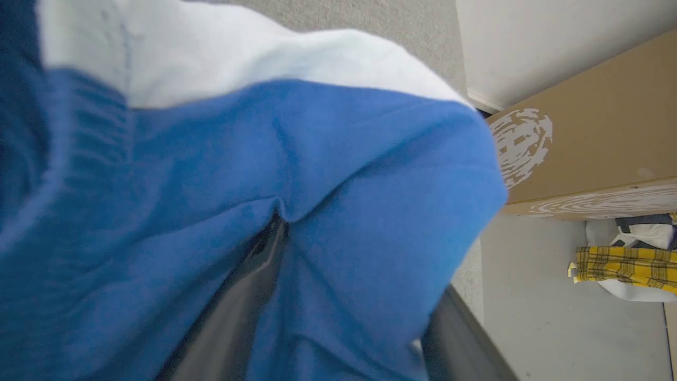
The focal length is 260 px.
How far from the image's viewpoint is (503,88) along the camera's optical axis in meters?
0.661

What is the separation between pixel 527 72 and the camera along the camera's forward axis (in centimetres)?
59.9

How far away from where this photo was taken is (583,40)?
0.494m

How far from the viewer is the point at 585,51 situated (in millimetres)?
519

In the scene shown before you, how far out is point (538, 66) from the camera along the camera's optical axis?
1.894ft

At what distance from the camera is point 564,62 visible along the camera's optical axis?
0.558 meters

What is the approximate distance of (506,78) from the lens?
624 mm

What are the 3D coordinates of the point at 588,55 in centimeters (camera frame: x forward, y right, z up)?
(52.7, 53.5, 28.7)

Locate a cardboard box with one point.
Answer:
(581, 148)

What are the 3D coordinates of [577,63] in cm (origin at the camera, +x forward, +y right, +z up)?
(55.6, 53.6, 28.3)
